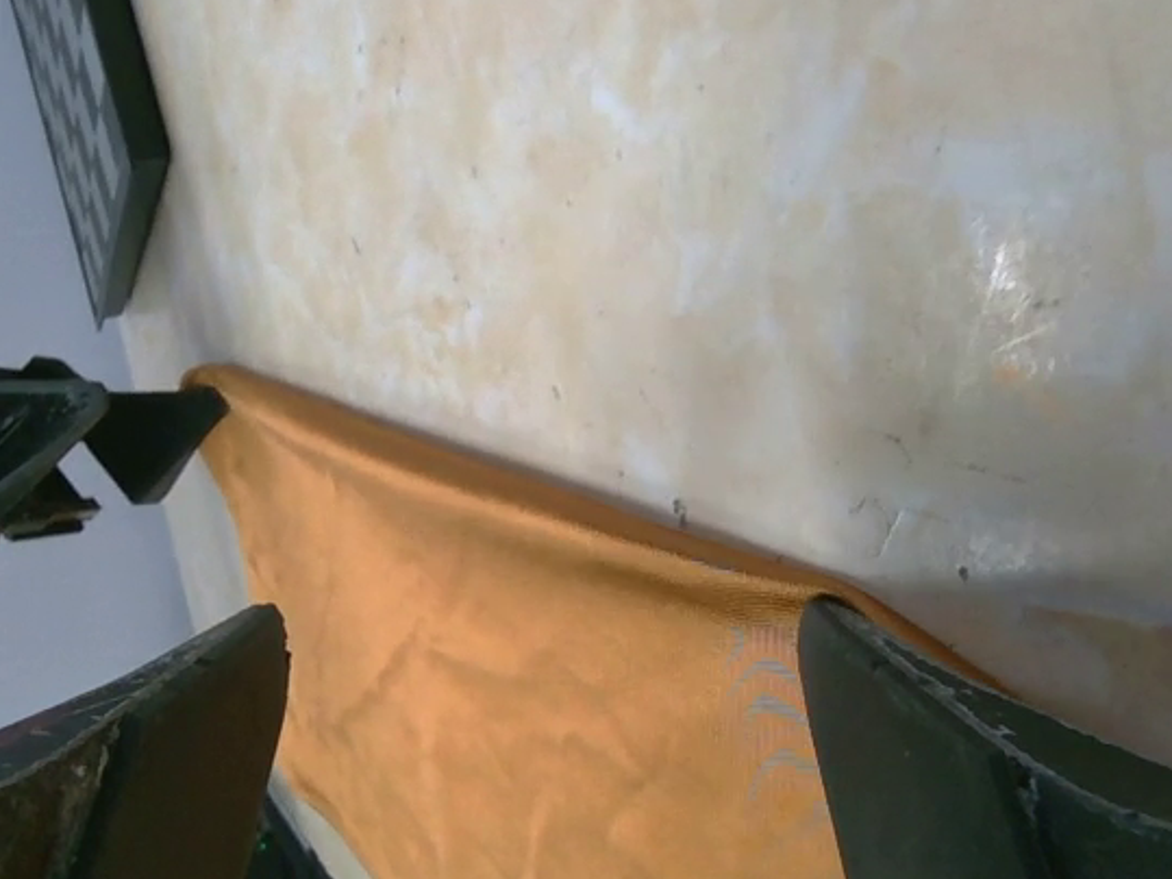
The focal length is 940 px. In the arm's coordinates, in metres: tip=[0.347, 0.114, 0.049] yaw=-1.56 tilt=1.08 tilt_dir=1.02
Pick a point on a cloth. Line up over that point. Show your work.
Cloth: pixel (546, 747)
Where the gripper would land: (712, 571)
Error right in the image ~ -0.066 m
Error up in the image ~ -0.082 m
Image right, in the arm's axes = (cos(yaw), sin(yaw)) = (cos(-1.56), sin(-1.56)) = (0.011, -1.000)
Image up, in the arm's axes = (-sin(yaw), cos(yaw)) = (1.000, 0.011)
Move = error right * image right + error up * image up = -0.066 * (0.011, -1.000) + (-0.082) * (1.000, 0.011) = (-0.083, 0.065) m
Goal = tip + move = (0.347, 0.114) + (-0.083, 0.065) = (0.264, 0.179) m
Distance to move = sqrt((-0.083)**2 + 0.065**2) = 0.105 m
Lined up already (within 0.02 m)? 0.105 >= 0.02, so no
